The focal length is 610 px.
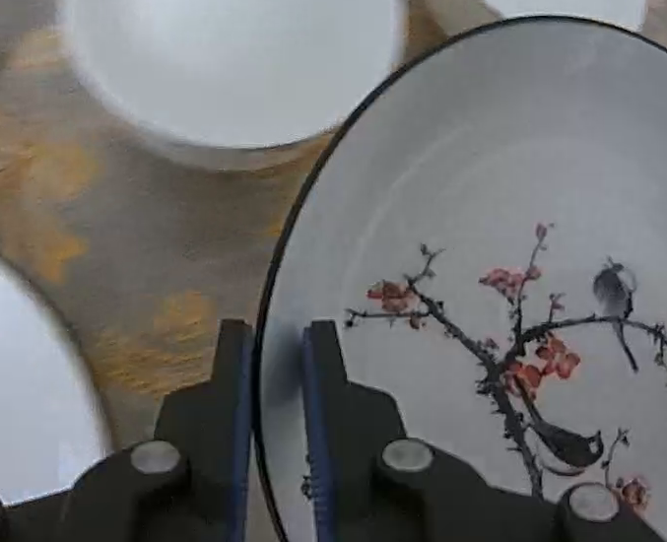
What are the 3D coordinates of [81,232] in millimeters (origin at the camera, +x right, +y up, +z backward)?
(-102, 14, -230)

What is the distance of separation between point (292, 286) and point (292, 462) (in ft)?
0.118

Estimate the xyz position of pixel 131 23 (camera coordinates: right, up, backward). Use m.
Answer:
(-0.077, 0.094, -0.208)

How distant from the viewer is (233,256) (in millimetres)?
242

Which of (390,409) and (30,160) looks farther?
(30,160)

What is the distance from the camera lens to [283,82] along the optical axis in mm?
219

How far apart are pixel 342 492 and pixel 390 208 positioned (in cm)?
8.3

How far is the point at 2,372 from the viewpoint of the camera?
20.2 cm

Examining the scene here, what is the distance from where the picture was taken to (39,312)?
7.91 inches

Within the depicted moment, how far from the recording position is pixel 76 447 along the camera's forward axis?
0.201 m

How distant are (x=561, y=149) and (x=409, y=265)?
0.057 metres

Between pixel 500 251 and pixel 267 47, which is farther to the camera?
pixel 267 47

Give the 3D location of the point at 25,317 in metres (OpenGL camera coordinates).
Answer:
(-0.112, -0.020, -0.201)

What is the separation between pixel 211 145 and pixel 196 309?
7.8 centimetres

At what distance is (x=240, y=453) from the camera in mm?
85

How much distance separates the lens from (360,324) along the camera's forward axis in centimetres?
14.4

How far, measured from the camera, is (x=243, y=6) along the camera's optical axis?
0.769 feet

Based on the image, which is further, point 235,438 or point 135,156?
point 135,156

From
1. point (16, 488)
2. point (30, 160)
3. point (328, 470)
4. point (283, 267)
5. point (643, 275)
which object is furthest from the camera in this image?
point (30, 160)

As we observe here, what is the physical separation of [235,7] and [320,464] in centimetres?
20.7

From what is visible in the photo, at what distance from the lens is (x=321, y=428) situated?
0.091 metres

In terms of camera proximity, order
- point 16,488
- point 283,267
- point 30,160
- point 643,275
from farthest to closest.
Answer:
point 30,160, point 16,488, point 643,275, point 283,267

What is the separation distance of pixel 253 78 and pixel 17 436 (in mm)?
166
